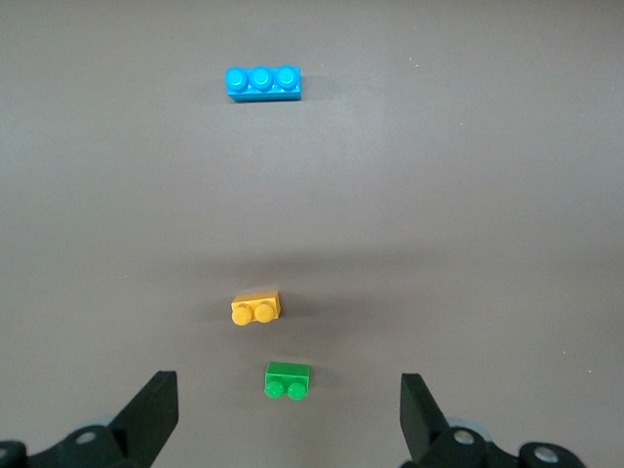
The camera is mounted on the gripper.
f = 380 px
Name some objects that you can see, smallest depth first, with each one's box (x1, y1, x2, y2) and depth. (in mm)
blue toy brick: [225, 65, 301, 102], 463 mm
yellow toy brick: [231, 291, 281, 326], 517 mm
green toy brick: [265, 362, 310, 401], 539 mm

